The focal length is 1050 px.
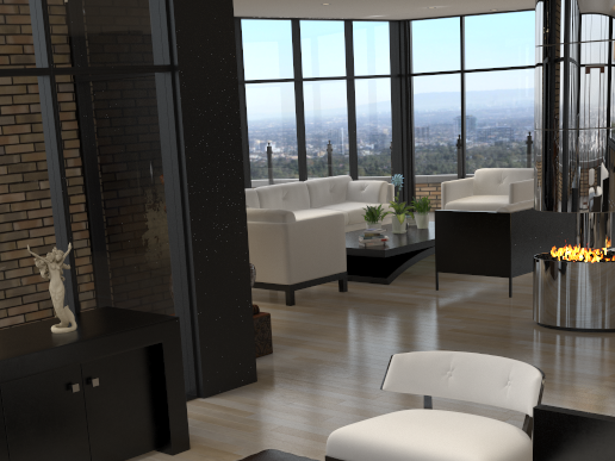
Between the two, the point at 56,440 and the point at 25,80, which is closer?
the point at 56,440

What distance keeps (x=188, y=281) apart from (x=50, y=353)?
171 centimetres

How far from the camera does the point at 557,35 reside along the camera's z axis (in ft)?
25.6

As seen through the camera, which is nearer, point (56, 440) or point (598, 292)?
point (56, 440)

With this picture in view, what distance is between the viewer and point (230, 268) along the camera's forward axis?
6744 millimetres

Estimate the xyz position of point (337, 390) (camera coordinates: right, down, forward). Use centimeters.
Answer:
(20, 102, 666)

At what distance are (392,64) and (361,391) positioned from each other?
856 centimetres

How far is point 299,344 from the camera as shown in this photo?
7984 mm

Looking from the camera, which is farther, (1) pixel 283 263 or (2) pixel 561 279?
(1) pixel 283 263

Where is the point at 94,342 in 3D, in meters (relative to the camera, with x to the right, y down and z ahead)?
(-1.04, 0.55, 5.11)

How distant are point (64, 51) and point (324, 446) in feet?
8.42

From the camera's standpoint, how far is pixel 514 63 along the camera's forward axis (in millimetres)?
14152

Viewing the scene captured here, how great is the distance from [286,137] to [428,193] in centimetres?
265

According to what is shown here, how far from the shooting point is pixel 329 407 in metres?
6.27

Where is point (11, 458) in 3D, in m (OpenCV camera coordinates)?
(-1.41, 1.07, 4.87)

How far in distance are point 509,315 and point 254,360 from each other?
2.66 m

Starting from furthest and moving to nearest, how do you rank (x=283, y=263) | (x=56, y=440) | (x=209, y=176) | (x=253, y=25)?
(x=253, y=25), (x=283, y=263), (x=209, y=176), (x=56, y=440)

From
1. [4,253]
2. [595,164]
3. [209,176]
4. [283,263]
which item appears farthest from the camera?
[283,263]

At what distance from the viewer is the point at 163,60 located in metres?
6.41

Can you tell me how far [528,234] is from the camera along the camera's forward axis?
9.56m

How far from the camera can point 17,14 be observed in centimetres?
567

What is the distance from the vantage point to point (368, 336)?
8.15 meters

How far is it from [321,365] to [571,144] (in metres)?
2.41
